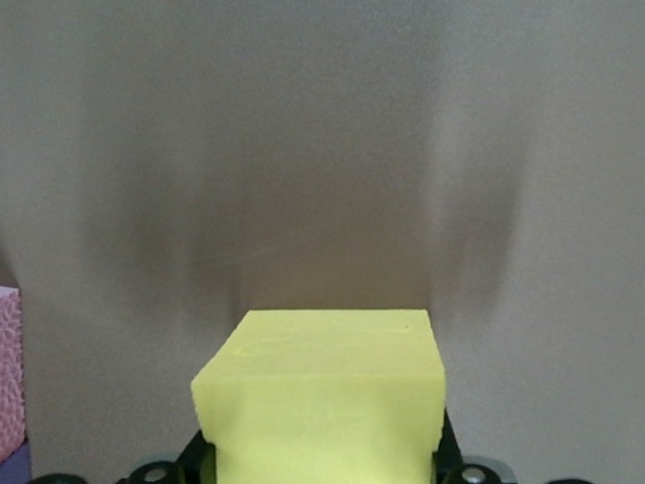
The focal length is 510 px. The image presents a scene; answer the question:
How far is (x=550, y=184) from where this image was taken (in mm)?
165

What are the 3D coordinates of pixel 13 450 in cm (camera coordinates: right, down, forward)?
(-11.0, 7.5, 18.9)

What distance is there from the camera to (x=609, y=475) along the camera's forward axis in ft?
0.60

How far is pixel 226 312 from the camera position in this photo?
0.593ft

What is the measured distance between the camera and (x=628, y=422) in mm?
179

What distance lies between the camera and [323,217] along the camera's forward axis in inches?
6.79

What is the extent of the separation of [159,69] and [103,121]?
2.5cm

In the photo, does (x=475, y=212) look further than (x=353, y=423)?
Yes

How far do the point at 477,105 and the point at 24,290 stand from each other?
0.17 meters

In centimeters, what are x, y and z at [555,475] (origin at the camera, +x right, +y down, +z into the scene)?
(8.8, 8.8, 18.4)

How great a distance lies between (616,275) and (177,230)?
0.496 feet

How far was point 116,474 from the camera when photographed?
19.6 centimetres

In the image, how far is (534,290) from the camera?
0.17m

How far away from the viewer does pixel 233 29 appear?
16.3 cm

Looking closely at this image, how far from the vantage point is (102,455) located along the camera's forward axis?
0.638 ft

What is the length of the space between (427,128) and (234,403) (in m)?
0.10

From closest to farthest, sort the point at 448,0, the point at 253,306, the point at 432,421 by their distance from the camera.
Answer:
the point at 432,421 < the point at 448,0 < the point at 253,306

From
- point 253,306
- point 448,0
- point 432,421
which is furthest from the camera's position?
point 253,306

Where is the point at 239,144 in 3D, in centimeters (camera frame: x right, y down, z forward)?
(-2.7, -3.2, 17.0)

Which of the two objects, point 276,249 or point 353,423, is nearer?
point 353,423

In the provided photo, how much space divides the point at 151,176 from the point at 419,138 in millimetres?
89

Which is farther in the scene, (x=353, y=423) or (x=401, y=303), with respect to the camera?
(x=401, y=303)

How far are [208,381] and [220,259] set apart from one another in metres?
0.06
